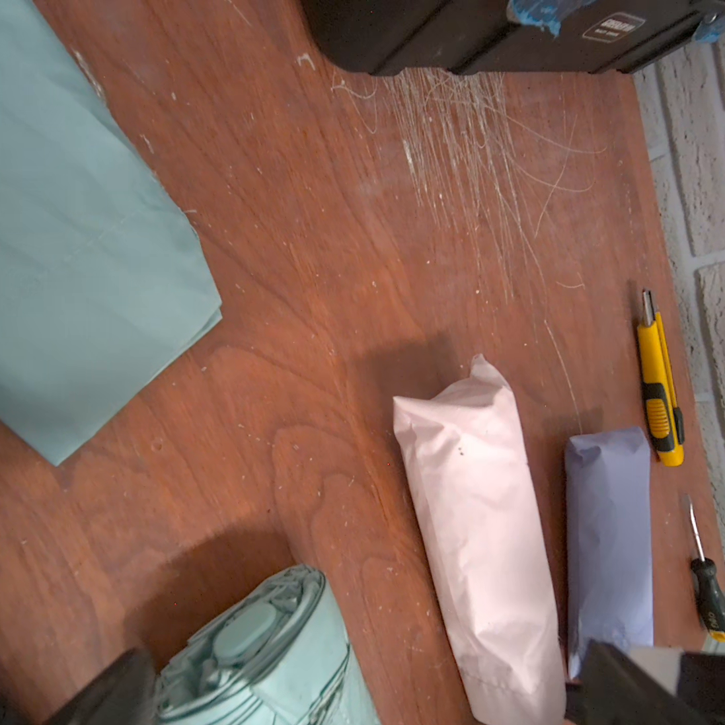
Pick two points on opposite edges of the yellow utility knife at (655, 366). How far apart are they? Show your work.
Physical size ≈ 15.3 cm
Edge pixels: (643, 291), (672, 465)
Apparent size = √((672 − 643)² + (465 − 291)²) = 176 px
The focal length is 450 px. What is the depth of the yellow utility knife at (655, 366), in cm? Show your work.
Depth = focal length × physical size / apparent size = 450 × 15.3 / 176 = 39.1 cm
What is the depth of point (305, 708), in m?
0.15
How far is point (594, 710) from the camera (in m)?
0.09
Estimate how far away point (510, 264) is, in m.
0.29
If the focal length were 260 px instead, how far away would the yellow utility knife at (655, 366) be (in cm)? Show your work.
Depth = focal length × physical size / apparent size = 260 × 15.3 / 176 = 22.6 cm
